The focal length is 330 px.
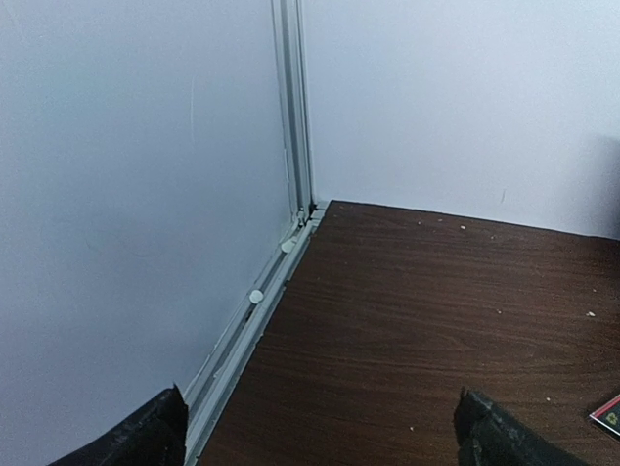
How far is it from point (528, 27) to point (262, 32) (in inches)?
13.57

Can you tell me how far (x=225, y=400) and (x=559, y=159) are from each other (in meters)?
0.513

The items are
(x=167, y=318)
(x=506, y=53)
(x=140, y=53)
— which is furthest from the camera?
(x=506, y=53)

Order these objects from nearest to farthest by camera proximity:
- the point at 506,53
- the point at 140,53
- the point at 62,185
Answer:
the point at 62,185 < the point at 140,53 < the point at 506,53

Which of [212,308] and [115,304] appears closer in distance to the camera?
[115,304]

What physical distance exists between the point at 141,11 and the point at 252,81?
0.612 ft

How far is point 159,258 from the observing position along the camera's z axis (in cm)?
25.5

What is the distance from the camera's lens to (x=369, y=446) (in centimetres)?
20.8

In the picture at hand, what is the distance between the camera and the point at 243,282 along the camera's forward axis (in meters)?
0.399

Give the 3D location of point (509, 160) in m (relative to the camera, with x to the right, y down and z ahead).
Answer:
(0.283, -0.105, 0.402)

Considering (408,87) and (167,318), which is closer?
(167,318)

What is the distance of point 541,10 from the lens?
283 mm

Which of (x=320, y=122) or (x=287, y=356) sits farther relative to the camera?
(x=320, y=122)

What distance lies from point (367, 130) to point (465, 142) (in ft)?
0.463

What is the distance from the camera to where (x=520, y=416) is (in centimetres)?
20.5

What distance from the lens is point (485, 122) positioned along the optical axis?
0.390 meters

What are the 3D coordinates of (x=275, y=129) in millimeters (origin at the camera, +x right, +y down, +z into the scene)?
(-48, -142, 439)

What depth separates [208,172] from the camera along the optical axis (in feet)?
1.014

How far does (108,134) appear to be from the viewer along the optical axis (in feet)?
0.617

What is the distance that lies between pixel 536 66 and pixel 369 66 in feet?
0.757

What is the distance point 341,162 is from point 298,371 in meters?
0.324

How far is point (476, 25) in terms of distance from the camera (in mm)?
329

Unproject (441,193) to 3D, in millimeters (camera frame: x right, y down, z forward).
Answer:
(196, -60, 464)
